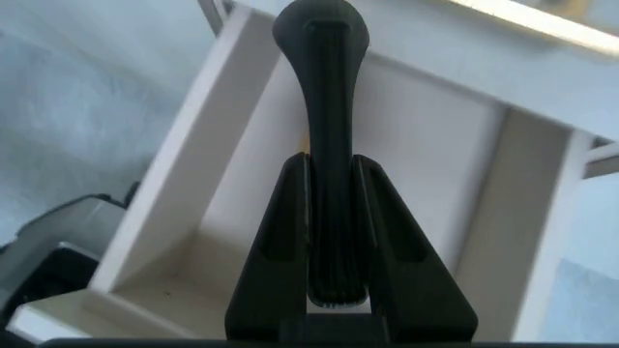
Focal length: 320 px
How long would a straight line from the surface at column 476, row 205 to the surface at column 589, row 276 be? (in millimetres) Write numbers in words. Five hundred eighty-three millimetres
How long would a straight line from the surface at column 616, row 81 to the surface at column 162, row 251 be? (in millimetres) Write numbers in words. Four hundred thirty-five millimetres
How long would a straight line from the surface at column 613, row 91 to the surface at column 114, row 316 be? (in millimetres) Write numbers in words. Four hundred fifty-two millimetres
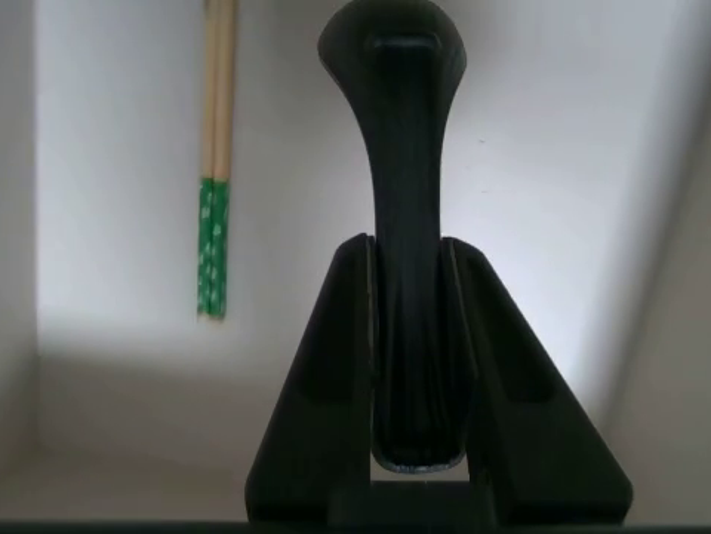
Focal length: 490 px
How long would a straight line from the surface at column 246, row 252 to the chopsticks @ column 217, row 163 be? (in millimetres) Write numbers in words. Forty-eight millimetres
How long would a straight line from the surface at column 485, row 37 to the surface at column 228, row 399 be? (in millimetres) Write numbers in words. Two hundred thirty-six millimetres
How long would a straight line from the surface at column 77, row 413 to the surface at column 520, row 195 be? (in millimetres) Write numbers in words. Two hundred seventy-nine millimetres
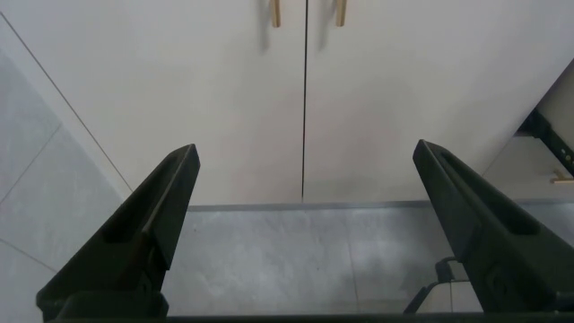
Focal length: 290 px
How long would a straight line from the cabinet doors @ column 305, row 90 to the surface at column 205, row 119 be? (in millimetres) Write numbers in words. One hundred ninety-seven millimetres
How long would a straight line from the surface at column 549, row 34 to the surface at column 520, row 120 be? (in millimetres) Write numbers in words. One hundred eighty-one millimetres
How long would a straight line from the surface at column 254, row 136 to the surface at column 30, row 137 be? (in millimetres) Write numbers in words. Three hundred eighty-six millimetres
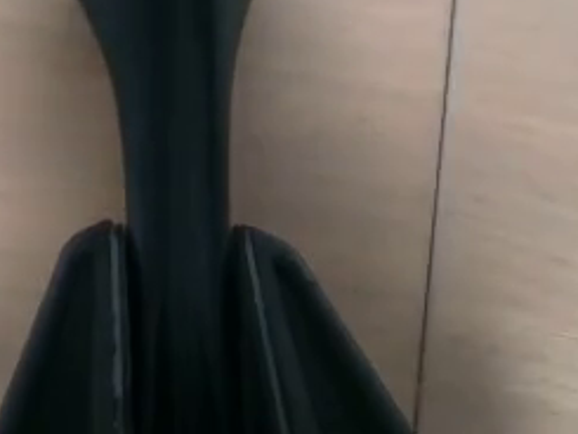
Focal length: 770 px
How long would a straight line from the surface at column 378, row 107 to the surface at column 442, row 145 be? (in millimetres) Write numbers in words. Eighteen millimetres
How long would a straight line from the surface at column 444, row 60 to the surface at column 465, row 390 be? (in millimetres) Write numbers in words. Ninety millimetres
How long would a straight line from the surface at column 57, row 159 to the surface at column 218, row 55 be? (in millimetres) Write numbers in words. Sixty-two millimetres
